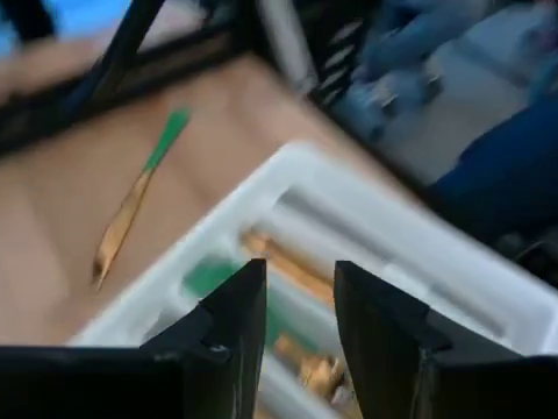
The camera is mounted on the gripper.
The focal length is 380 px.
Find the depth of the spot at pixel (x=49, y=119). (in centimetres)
38.5
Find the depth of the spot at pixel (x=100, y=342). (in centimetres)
26.8
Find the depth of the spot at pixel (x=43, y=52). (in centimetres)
45.0
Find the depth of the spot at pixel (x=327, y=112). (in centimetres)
44.8
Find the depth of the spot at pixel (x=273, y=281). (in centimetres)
30.0
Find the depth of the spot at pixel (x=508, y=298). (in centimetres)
31.0
